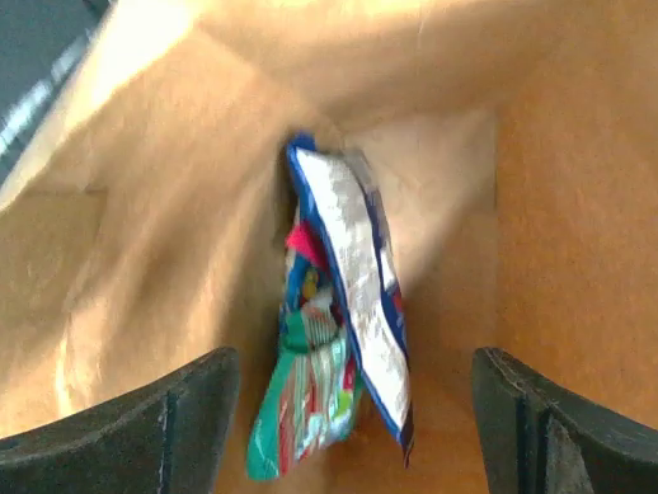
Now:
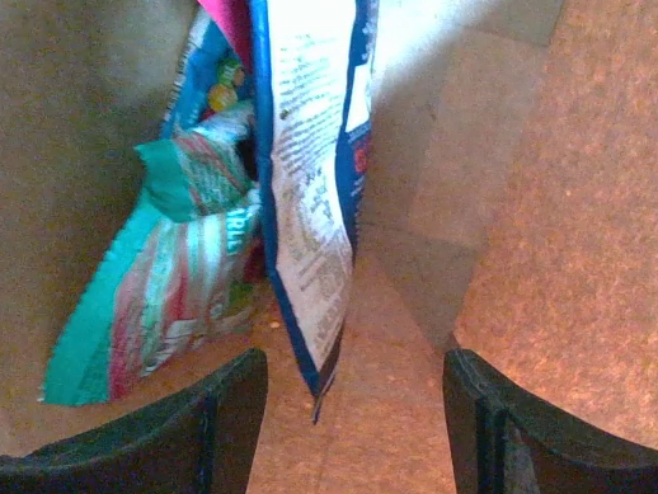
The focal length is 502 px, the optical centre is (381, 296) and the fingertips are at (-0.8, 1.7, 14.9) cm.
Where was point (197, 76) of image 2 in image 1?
[294, 282]
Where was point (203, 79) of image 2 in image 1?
[297, 283]
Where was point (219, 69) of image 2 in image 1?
[304, 275]
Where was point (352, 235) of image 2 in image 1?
[403, 349]
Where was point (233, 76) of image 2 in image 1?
[312, 277]
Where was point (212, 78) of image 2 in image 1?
[301, 281]
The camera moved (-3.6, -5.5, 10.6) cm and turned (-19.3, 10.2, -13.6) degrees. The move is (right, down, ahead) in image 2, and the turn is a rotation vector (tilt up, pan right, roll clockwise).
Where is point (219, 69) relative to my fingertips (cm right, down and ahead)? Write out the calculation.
Match in image 1: (304, 275)
Lens distortion: small
With the camera's turn undone = (304, 275) rotated by (19.3, -10.2, 13.6) degrees = (228, 60)
Disparity in x = 228 - 219 = 9 px, too small to triangulate
Estimated depth ~ 17.5 cm
Right of the camera = (x - centre x) * depth / focal length = (219 - 381) * 17.5 / 502 = -5.6 cm
Down from the camera = (y - centre y) * depth / focal length = (69 - 296) * 17.5 / 502 = -7.9 cm
From the fingertips = (right, down, depth) - fingertips = (-5.6, -7.9, 17.5) - (-0.8, 1.7, 14.9) = (-4.8, -9.6, 2.6) cm
Is that point where the fingertips would close? no
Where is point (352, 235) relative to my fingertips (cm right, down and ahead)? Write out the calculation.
Match in image 1: (403, 349)
Lens distortion: small
With the camera's turn undone = (403, 349) rotated by (19.3, -10.2, 13.6) degrees = (320, 171)
Disparity in y = 171 - 235 = -64 px
Pixels from centre = 171 - 296 = -125 px
Depth = (focal length * move down - pixels from centre * move ahead) / disparity = (502 * (-5.5) - (-125) * 10.6) / (-64) = (-2761 - (-1325)) / (-64) = -1436 / (-64) = 22.4 cm
Right of the camera = (x - centre x) * depth / focal length = (352 - 381) * 22.4 / 502 = -1.3 cm
Down from the camera = (y - centre y) * depth / focal length = (235 - 296) * 22.4 / 502 = -2.7 cm
From the fingertips = (right, down, depth) - fingertips = (-1.3, -2.7, 22.4) - (-0.8, 1.7, 14.9) = (-0.5, -4.4, 7.5) cm
Is that point where the fingertips would close? no
